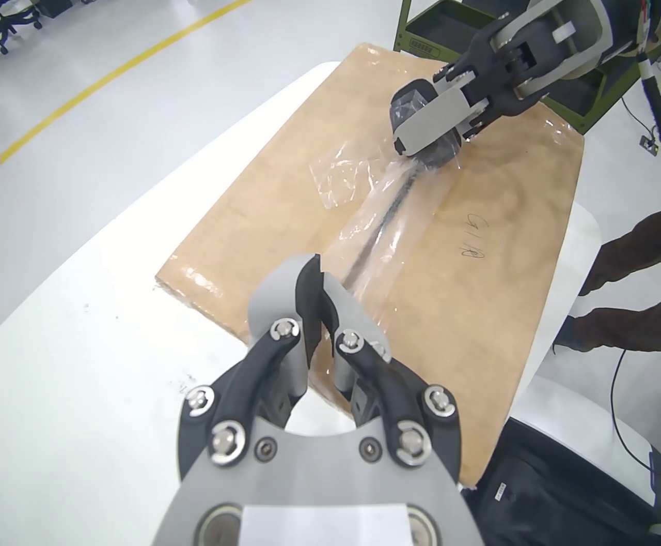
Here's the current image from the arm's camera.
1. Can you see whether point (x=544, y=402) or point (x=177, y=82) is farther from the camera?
That's point (x=177, y=82).
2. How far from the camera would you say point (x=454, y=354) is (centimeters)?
14.9 cm, roughly.
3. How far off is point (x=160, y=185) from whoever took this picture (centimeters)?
I'd say 38.9 cm.
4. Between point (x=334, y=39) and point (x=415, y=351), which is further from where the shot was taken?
I'd go with point (x=334, y=39).
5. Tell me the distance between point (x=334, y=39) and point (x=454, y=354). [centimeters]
~210.8 cm
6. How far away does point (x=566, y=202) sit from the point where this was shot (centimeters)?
Maybe 18.8 cm.
